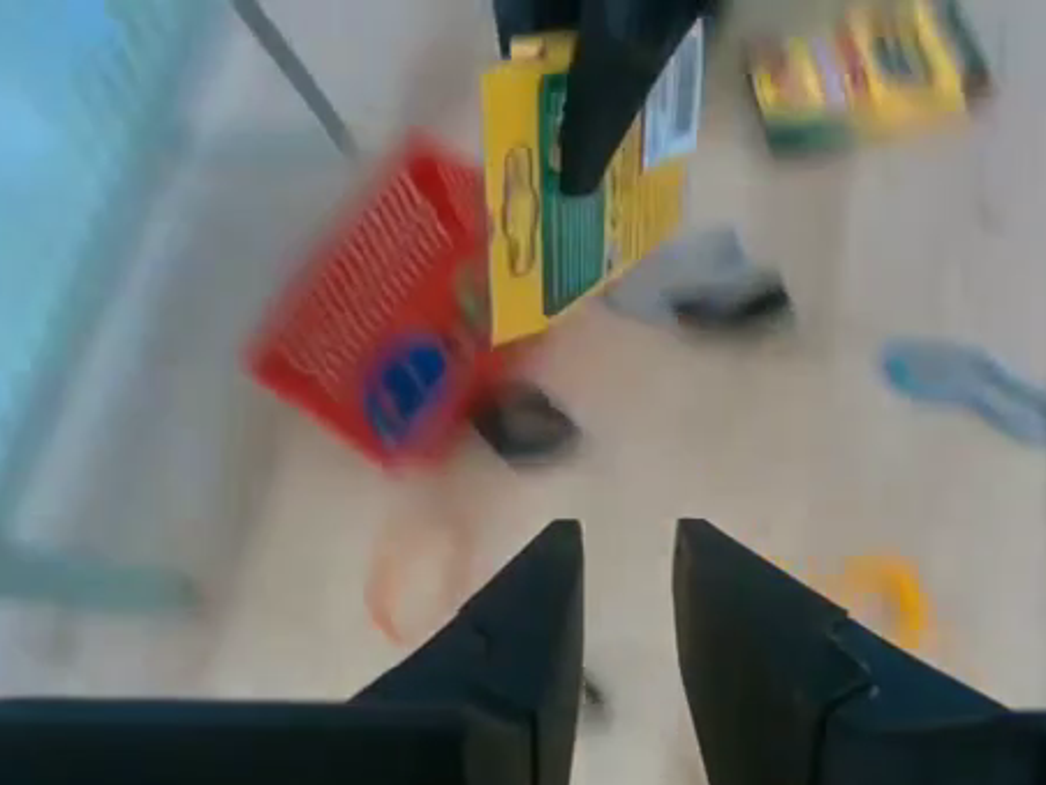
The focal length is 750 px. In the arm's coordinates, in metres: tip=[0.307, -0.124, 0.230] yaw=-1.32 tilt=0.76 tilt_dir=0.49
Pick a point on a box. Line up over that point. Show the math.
Box: pixel (572, 235)
Going straight down, the gripper lands at: (705, 671)
Offset right in the picture ≈ -0.019 m
Offset up in the picture ≈ 0.103 m
Picture right, in the arm's axes = (cos(yaw), sin(yaw)) = (cos(-1.32), sin(-1.32)) = (0.248, -0.969)
Picture up, in the arm's axes = (-sin(yaw), cos(yaw)) = (0.969, 0.248)
Move = offset right × picture right + offset up × picture up = -0.019 × (0.248, -0.969) + 0.103 × (0.969, 0.248) = (0.095, 0.044) m
Target = tip + move = (0.307, -0.124) + (0.095, 0.044) = (0.402, -0.080) m
Distance to move = √(0.095² + 0.044²) = 0.105 m
Lined up to begin with (within 0.02 m)? 0.105 ≥ 0.02, so no
